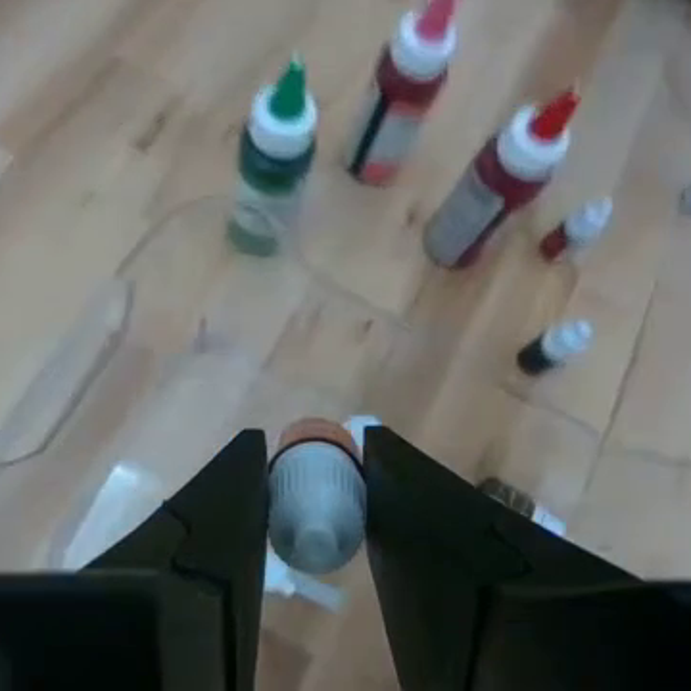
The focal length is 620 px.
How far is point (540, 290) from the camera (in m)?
0.36
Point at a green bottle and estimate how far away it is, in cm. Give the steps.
Position in the image: (279, 137)
Opposite edges: (241, 150), (311, 160)
Size in pixels = √((311 − 241)² + (160 − 150)²) = 71 px
True size ≈ 3.1 cm
Depth = focal length × true size / size in pixels = 620 × 3.1 / 71 = 27.1 cm
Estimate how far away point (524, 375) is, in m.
0.34
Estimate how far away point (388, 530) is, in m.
0.09
